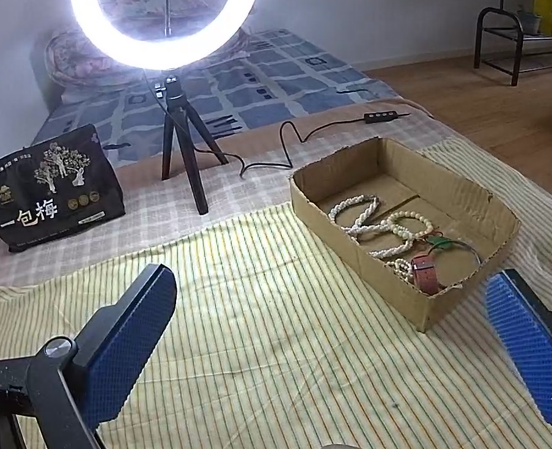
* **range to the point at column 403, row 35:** 70.6 inches
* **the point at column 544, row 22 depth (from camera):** 59.9 inches
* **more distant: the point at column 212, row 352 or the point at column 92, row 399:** the point at column 212, row 352
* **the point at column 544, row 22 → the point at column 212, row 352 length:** 91.9 inches
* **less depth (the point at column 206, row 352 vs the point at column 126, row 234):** the point at column 206, row 352
